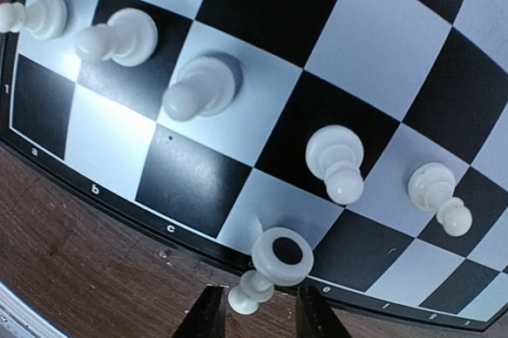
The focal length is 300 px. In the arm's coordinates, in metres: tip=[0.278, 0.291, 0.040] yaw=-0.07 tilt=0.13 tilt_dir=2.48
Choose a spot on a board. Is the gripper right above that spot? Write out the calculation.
Board: pixel (393, 40)
Where the gripper would land: (261, 294)
Error right in the image ~ 0.035 m
Error up in the image ~ 0.084 m
Image right, in the arm's axes = (cos(yaw), sin(yaw)) = (cos(-0.07), sin(-0.07)) = (0.998, -0.070)
Image up, in the arm's axes = (-sin(yaw), cos(yaw)) = (0.070, 0.998)
Move = error right * image right + error up * image up = 0.035 * (0.998, -0.070) + 0.084 * (0.070, 0.998) = (0.041, 0.081) m
New position = tip + move = (0.278, 0.291) + (0.041, 0.081) = (0.319, 0.372) m
Length of the move = sqrt(0.041**2 + 0.081**2) = 0.091 m
Lined up (within 0.02 m)? 0.091 >= 0.02, so no
